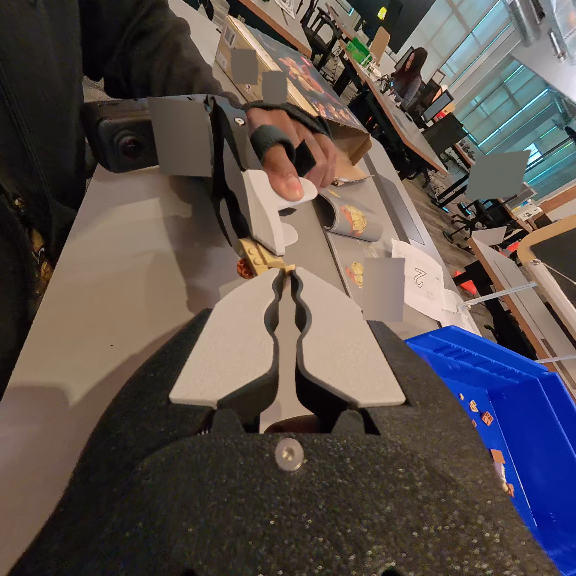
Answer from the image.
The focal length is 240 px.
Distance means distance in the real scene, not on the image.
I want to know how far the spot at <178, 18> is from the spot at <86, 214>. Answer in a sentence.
The actual distance between the spot at <178, 18> and the spot at <86, 214> is close to 25.5 cm.
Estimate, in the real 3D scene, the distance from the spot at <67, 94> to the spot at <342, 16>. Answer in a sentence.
The spot at <67, 94> and the spot at <342, 16> are 690.3 cm apart.
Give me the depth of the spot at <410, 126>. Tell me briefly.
The spot at <410, 126> is at a depth of 270.3 cm.
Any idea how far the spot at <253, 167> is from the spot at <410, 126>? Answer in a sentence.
The straight-line distance between the spot at <253, 167> and the spot at <410, 126> is 338.2 cm.
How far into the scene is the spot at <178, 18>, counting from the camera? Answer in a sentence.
The photo places the spot at <178, 18> at a depth of 27.6 cm.
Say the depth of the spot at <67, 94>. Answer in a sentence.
The distance from the camera to the spot at <67, 94> is 16.8 cm.
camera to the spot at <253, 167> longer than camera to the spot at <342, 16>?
No
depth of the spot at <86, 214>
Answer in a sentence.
In camera coordinates, the spot at <86, 214> has a depth of 21.9 cm.
